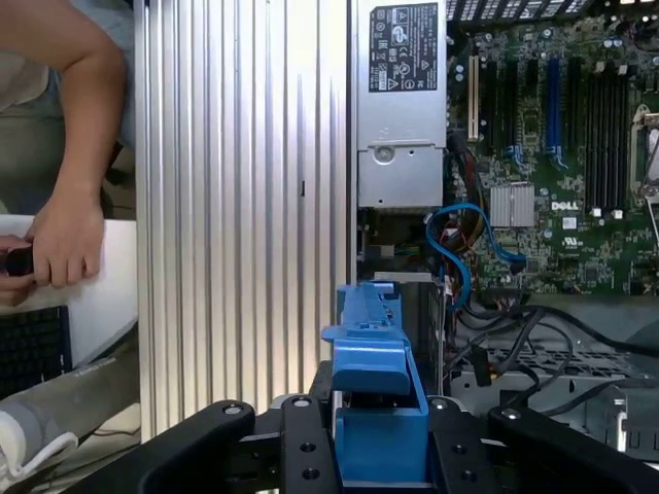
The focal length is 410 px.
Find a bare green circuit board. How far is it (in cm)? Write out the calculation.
Pixel: (584, 247)
Opposite edges: (553, 26), (553, 292)
Apparent size = 292 - 26 = 266 px
Physical size ≈ 27.8 cm
Depth = focal length · physical size / apparent size = 410 · 27.8 / 266 = 42.8 cm
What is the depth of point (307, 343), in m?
0.478
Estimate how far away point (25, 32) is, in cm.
50.1
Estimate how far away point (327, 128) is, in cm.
46.9
